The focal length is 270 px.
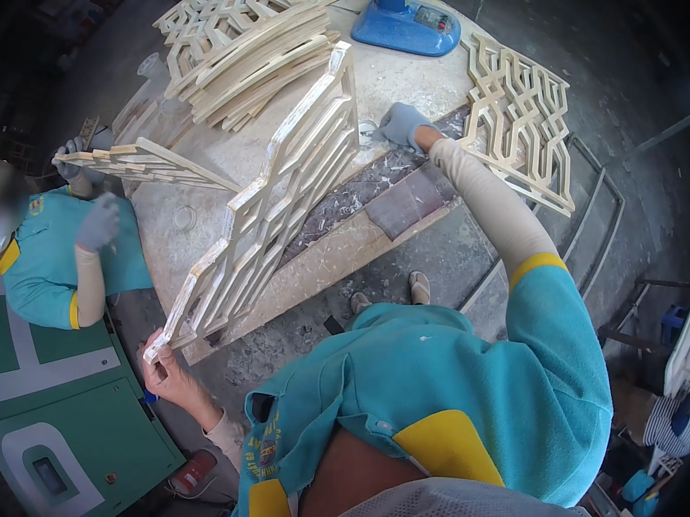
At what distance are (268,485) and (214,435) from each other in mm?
207

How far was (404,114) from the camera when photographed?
0.379 metres

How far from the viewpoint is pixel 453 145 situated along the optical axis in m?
0.335

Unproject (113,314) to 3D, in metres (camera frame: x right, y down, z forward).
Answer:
(-2.146, 0.513, 1.718)

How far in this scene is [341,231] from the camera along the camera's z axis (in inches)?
21.68

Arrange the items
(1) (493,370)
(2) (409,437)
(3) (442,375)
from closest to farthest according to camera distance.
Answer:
(2) (409,437)
(1) (493,370)
(3) (442,375)

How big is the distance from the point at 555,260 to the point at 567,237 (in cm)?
146.7

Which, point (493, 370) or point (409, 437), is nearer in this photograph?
point (409, 437)

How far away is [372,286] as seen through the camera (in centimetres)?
137.8

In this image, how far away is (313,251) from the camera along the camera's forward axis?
55.7cm

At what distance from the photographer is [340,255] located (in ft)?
1.769

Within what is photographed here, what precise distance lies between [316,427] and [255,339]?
143.6 centimetres

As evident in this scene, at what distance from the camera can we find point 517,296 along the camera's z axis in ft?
0.782

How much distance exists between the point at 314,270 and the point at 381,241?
15.0 centimetres

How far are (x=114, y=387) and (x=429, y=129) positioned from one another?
2.242m

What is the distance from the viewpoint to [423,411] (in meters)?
0.174

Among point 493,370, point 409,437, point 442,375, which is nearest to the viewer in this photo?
point 409,437

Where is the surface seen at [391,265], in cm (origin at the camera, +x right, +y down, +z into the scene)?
(24.2, 3.7, 136.9)

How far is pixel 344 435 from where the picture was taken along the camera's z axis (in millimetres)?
183

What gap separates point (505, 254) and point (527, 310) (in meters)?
0.116

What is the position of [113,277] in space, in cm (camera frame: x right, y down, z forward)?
(-66.7, 5.2, 54.7)
